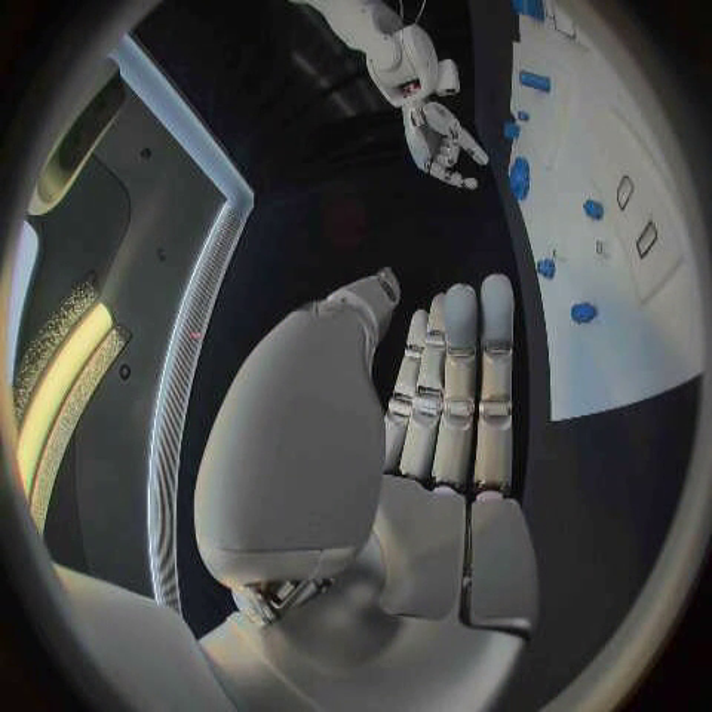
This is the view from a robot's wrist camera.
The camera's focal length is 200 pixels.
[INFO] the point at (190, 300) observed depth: 91.3 cm
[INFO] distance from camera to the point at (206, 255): 99.5 cm
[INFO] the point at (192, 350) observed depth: 91.2 cm
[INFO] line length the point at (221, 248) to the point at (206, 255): 11.7 cm
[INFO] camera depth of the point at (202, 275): 97.2 cm
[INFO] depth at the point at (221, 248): 107.9 cm
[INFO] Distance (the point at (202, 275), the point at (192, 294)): 12.0 cm
